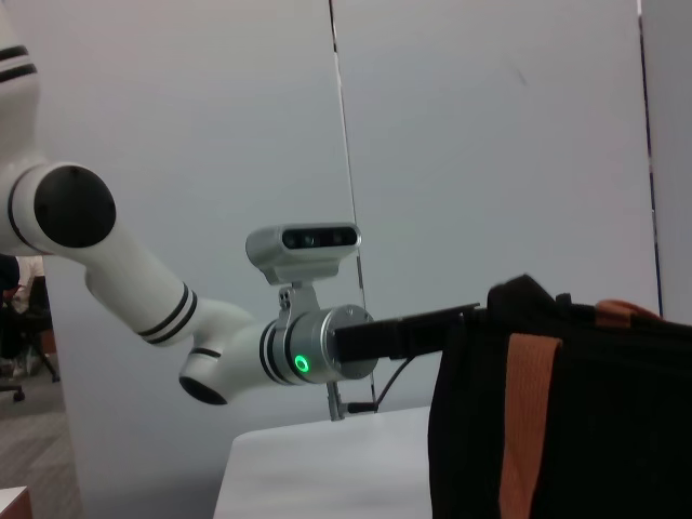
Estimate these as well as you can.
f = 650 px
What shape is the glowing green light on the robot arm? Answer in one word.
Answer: Ring
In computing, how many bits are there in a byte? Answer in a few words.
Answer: Eight bits
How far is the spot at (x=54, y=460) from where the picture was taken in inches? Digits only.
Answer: 109.0
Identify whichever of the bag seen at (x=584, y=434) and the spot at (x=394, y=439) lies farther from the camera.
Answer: spot at (x=394, y=439)
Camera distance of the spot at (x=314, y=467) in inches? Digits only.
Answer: 27.4
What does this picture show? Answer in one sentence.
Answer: A white robot arm with a camera mounted near its end reaches toward a black bag with orange straps, in front of plain grey panels.
